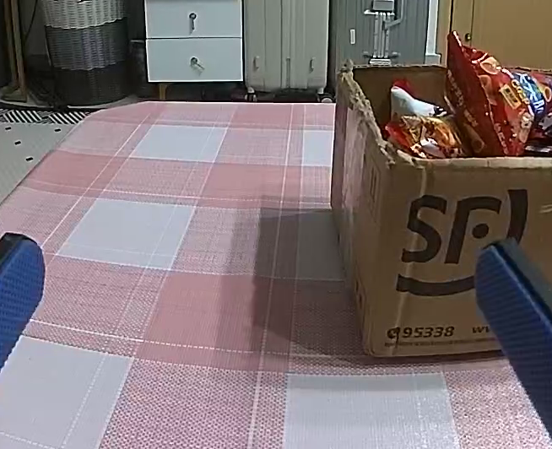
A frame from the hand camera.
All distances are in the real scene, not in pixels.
Based on this photo, what's the distance between the spot at column 73, row 198 and the spot at column 549, row 175?

Around 32.5 cm.

What is the Euclidean distance between the spot at column 250, row 35 and the spot at column 426, row 183?

Somewhere around 181.9 cm.

How much distance separates the camera from the spot at column 227, row 66?

About 193.3 cm from the camera.

What depth would a depth sensor at the camera report for the spot at column 150, row 7?

It's 180.7 cm away.

